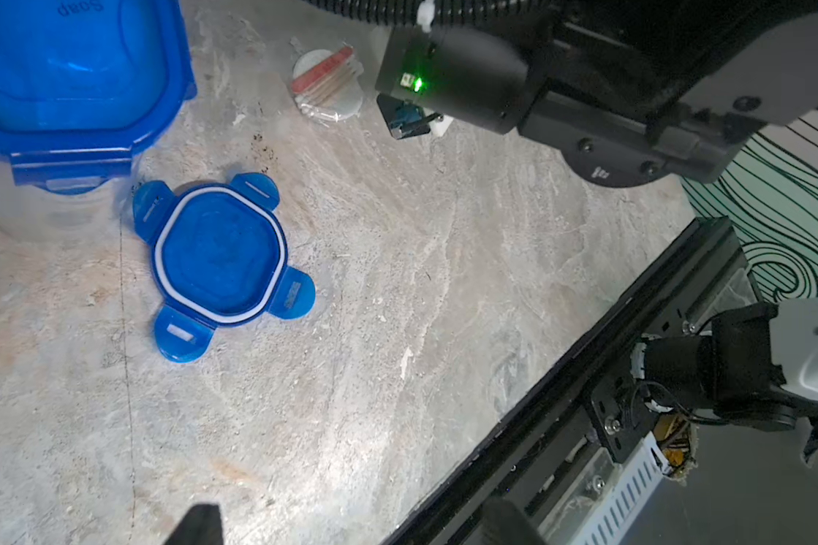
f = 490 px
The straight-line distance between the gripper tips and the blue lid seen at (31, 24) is 16.2 cm.
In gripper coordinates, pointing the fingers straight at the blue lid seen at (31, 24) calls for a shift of 9.9 cm left and 7.5 cm up.
